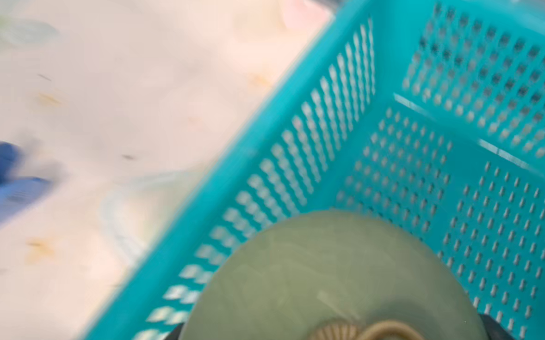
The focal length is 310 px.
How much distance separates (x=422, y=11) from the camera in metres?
0.221

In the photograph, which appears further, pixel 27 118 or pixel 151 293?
pixel 27 118

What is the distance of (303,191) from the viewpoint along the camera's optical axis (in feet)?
0.794

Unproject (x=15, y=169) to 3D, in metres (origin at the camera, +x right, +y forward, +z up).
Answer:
(-0.215, 0.307, 0.003)

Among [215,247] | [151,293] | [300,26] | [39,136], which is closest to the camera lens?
[151,293]

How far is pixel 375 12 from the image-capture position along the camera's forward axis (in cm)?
22.0

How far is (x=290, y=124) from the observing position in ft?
0.621

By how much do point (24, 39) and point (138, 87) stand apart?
140mm

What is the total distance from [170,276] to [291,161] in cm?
9.3

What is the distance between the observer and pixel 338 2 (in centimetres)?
36.3

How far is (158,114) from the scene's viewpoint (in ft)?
1.054

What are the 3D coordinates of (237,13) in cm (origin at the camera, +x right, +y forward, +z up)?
(-3.8, 36.5, 17.1)

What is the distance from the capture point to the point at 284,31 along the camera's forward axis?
350 mm

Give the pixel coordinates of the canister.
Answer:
(310, 298)

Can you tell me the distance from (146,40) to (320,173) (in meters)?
0.242

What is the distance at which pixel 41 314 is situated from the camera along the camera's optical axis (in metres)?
0.263

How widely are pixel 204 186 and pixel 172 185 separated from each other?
0.447 ft

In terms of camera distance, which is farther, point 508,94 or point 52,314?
point 52,314
